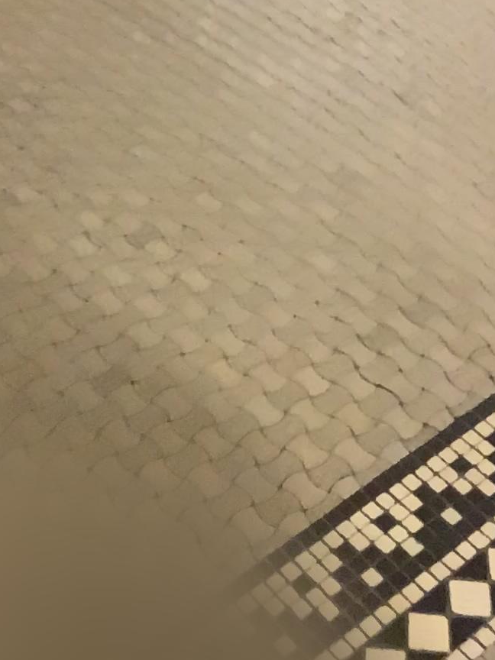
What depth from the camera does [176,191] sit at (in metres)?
1.80

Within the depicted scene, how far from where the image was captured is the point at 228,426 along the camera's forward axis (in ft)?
4.88

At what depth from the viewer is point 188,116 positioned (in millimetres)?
1949

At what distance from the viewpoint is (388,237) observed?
5.71 feet

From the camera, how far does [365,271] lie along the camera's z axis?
169cm

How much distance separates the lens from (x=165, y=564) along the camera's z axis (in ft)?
4.42

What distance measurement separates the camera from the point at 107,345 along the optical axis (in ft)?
5.17

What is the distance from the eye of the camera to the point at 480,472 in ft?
4.75

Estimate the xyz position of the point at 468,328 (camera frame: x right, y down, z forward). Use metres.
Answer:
(0.29, 0.00, 1.62)

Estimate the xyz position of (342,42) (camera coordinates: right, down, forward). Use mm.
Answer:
(169, -507, 2123)

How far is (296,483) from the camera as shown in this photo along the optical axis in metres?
1.43
